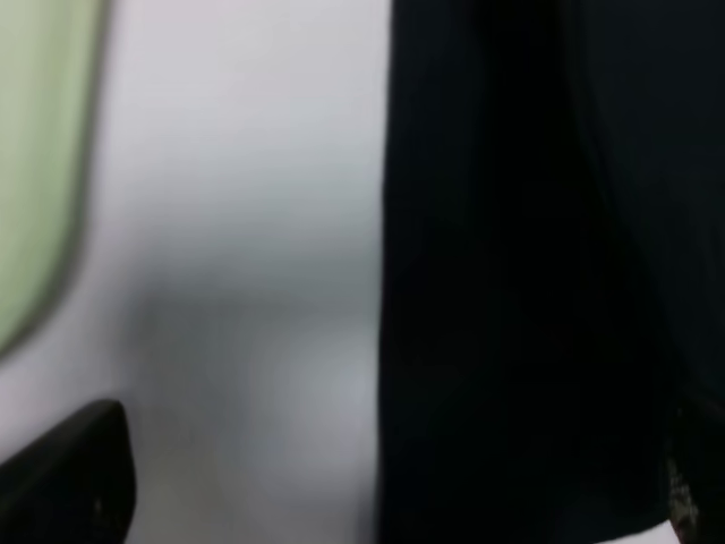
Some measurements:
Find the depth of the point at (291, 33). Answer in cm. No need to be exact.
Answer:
Approximately 12 centimetres.
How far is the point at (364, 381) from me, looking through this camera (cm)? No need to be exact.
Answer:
Approximately 15 centimetres.
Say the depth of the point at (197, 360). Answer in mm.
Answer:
Approximately 127 millimetres.
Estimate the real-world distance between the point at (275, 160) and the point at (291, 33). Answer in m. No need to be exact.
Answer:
Approximately 0.02 metres.
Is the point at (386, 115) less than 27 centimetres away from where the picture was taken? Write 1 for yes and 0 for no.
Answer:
1
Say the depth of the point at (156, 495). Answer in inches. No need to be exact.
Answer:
Approximately 5 inches.
